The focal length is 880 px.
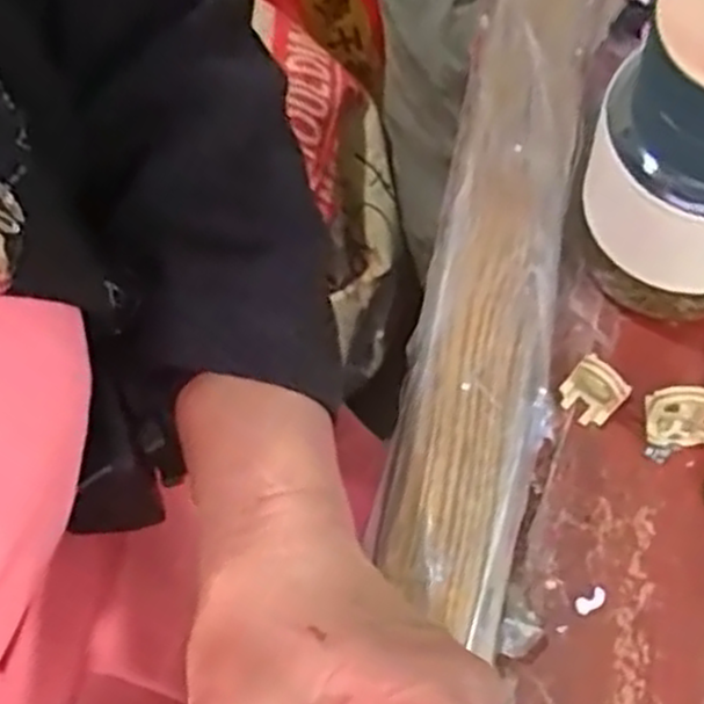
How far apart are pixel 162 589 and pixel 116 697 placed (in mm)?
39

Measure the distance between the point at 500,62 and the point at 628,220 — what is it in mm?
117

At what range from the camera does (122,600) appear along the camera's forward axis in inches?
11.12

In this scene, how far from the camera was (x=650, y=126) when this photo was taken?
0.920 ft

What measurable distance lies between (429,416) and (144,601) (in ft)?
0.388

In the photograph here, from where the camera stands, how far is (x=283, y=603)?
0.195 m

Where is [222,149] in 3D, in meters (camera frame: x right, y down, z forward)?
(-0.035, -0.052, 0.264)

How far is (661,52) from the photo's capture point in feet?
0.870

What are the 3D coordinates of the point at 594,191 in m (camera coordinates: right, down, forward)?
(0.085, -0.053, 0.316)

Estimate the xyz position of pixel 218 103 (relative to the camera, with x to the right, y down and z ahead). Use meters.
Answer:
(-0.036, -0.065, 0.270)

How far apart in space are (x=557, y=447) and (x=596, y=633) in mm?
71

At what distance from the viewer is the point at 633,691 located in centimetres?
27.5

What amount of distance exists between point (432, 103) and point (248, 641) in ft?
2.065

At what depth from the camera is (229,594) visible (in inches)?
7.92

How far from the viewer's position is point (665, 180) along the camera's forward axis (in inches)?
11.34

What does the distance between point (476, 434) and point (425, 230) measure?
0.595 meters

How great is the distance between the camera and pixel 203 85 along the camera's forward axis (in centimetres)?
26.9

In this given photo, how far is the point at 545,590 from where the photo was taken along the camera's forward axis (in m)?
0.296
